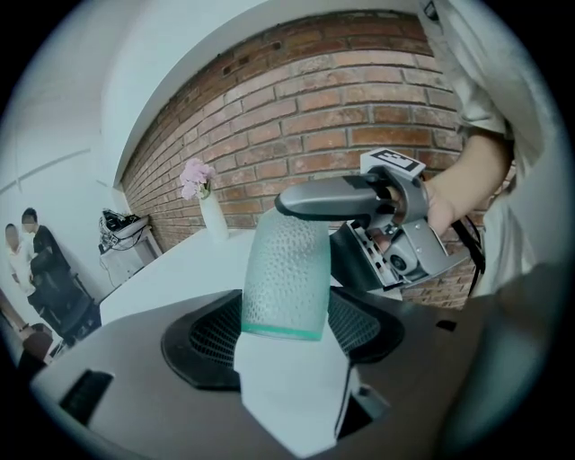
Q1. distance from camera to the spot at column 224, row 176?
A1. 0.497 meters

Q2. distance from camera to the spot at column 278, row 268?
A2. 0.085 meters

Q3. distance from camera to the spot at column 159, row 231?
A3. 1.053 meters

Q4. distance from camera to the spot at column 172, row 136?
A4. 0.499 meters

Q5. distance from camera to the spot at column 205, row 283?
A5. 0.305 meters

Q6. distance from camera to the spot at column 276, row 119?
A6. 0.343 meters

